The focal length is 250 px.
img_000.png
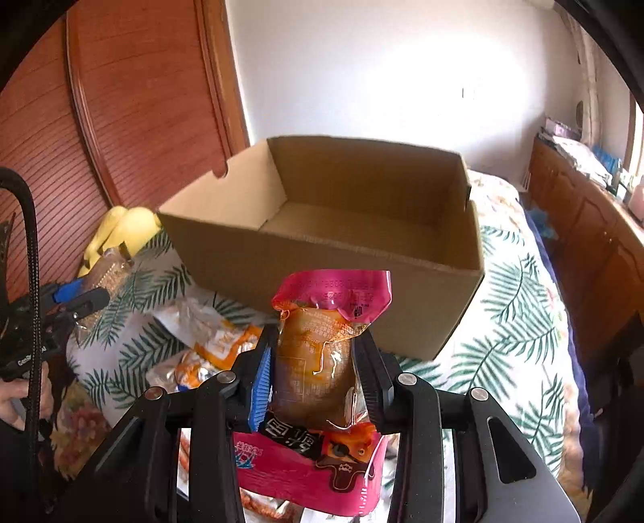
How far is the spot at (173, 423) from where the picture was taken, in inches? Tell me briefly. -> Maybe 2 inches.
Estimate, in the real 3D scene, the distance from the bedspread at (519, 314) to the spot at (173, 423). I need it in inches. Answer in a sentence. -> I get 13 inches.
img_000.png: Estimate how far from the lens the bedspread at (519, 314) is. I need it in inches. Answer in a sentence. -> It's about 9 inches away.
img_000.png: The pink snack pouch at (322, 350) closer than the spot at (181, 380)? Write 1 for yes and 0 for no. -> 1
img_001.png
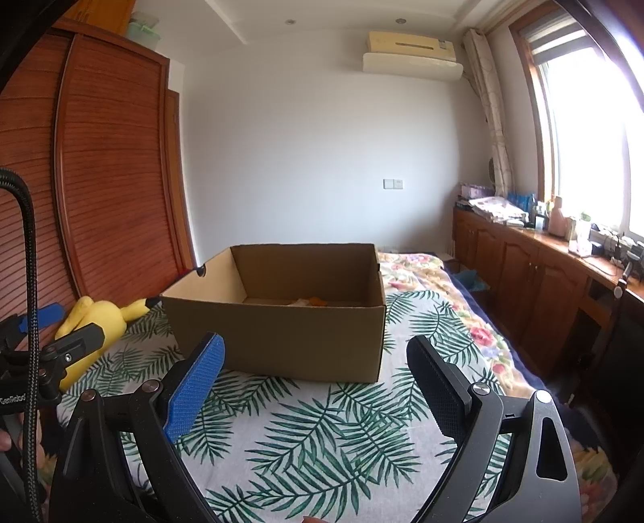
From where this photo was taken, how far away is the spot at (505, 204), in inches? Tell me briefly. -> 54 inches.
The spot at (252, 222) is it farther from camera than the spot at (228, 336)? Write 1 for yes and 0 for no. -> 1
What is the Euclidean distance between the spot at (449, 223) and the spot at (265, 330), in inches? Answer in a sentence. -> My estimate is 88 inches.
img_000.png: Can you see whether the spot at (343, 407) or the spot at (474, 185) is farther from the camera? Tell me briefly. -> Looks like the spot at (474, 185).
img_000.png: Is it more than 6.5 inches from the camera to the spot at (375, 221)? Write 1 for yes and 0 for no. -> 1
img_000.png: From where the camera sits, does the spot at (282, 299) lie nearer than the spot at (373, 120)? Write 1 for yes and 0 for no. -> 1
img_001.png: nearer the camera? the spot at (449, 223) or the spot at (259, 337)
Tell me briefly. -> The spot at (259, 337).
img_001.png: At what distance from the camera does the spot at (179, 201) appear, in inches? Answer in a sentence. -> It's about 79 inches away.
